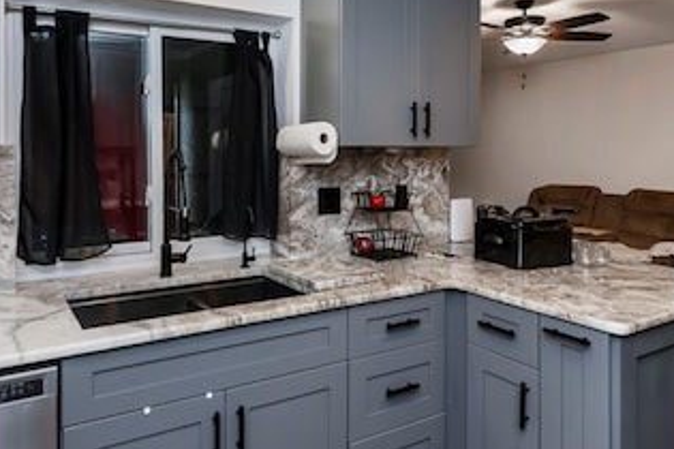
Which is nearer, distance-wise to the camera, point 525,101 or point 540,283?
point 540,283

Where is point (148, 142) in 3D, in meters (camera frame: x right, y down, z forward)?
(-0.82, -0.36, 2.26)

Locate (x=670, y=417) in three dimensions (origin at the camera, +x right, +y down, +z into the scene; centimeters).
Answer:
(105, 60, 195)

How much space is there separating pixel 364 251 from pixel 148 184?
1033mm

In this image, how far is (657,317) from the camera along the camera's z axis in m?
1.77

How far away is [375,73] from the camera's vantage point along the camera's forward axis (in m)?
2.33

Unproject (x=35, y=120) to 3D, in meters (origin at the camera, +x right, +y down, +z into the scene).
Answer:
(-1.12, -0.39, 1.88)

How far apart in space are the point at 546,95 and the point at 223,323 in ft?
19.4

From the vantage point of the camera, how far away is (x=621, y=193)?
594 centimetres

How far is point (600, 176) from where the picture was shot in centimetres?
614

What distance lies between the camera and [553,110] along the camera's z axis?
6496mm

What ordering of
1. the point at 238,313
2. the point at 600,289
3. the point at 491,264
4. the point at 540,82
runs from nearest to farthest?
1. the point at 238,313
2. the point at 600,289
3. the point at 491,264
4. the point at 540,82

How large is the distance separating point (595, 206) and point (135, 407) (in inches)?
216

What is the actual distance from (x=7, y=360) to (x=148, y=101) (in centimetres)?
125

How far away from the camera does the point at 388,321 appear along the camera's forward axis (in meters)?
2.08

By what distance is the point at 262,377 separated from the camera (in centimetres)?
179

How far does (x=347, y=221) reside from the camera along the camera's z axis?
2699mm

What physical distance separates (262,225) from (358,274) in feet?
1.79

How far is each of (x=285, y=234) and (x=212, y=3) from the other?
42.5 inches

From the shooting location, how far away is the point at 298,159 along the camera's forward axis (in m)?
2.39

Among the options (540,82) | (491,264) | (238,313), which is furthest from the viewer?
(540,82)

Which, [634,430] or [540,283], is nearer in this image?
[634,430]

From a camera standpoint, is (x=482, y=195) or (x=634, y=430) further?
(x=482, y=195)
